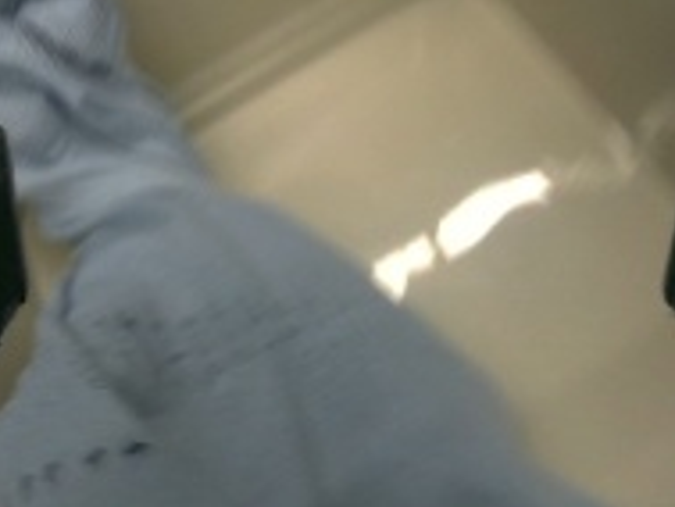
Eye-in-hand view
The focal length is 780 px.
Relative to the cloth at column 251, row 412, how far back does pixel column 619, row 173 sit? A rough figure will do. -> 0.04 metres
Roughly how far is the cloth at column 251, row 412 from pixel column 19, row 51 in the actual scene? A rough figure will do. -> 0.10 metres
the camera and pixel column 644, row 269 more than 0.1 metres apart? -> Yes
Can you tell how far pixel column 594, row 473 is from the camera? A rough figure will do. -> 0.19 metres
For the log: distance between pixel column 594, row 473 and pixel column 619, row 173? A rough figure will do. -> 0.08 metres
